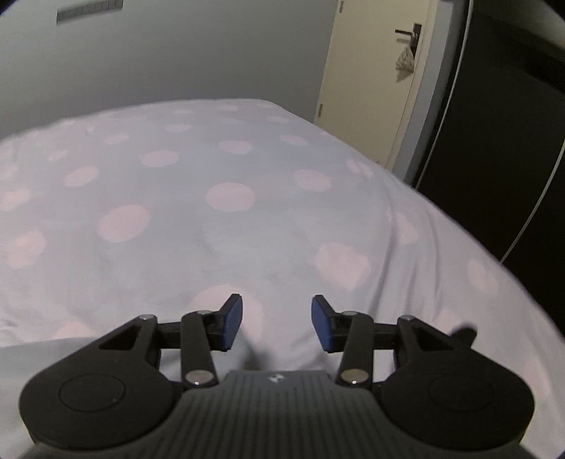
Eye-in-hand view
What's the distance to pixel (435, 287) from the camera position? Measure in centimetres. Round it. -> 28 cm
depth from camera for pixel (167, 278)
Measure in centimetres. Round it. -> 24 cm
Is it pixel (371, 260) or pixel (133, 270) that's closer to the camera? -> pixel (133, 270)
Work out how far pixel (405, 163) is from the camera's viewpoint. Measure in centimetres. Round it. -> 140 cm
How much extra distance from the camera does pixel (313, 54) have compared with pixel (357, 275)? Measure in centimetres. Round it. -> 131 cm
